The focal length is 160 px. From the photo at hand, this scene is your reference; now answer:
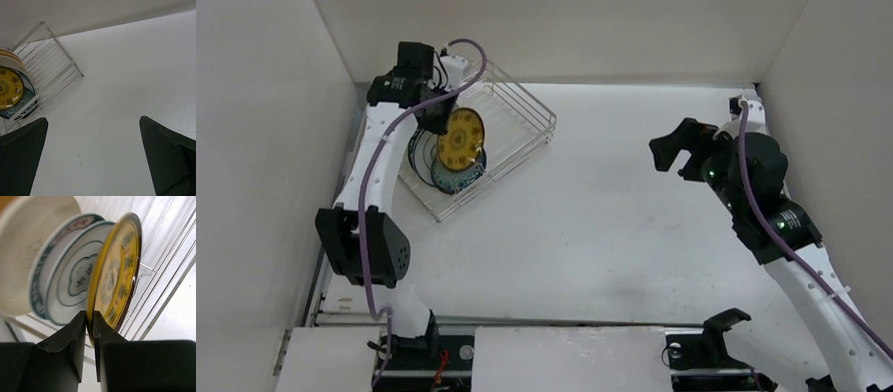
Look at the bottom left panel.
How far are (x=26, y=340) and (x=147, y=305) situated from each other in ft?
1.072

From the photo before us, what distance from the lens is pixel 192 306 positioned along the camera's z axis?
0.339 metres

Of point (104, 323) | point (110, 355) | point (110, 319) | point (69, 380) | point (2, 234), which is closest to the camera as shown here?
point (110, 355)

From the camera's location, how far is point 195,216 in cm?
29.8

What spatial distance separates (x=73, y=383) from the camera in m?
0.073

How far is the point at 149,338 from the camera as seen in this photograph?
0.371 meters

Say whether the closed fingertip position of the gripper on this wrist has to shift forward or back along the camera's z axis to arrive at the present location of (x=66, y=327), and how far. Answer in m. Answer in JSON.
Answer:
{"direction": "back", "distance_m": 0.049}

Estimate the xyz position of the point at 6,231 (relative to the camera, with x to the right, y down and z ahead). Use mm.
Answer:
(-95, -65, 164)

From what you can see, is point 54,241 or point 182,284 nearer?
point 54,241

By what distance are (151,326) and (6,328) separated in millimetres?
413

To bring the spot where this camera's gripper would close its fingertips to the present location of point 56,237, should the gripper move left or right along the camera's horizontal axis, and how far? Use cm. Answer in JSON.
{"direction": "left", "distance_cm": 3.8}

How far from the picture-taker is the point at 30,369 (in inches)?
1.30

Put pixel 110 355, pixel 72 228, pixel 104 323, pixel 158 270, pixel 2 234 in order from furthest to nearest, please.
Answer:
pixel 158 270 → pixel 72 228 → pixel 2 234 → pixel 104 323 → pixel 110 355

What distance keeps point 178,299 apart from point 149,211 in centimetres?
18.8

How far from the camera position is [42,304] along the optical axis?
8.70 inches

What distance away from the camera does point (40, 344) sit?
71 mm

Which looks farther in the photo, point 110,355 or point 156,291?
point 156,291

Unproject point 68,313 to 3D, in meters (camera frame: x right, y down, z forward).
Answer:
(-0.049, 0.032, 0.269)

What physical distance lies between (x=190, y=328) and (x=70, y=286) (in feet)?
0.924

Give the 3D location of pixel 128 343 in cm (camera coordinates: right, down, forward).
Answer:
(0.6, 1.0, 3.4)

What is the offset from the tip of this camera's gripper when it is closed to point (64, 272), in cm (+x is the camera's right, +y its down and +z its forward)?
(-3.6, -4.7, 6.2)

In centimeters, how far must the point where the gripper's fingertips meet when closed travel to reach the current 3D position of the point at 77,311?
14.8

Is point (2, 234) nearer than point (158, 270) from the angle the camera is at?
Yes

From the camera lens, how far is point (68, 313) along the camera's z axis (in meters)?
0.268

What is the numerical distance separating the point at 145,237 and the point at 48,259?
20.9 cm

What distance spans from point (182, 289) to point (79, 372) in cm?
31.2

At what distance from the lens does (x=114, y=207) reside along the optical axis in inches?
12.17
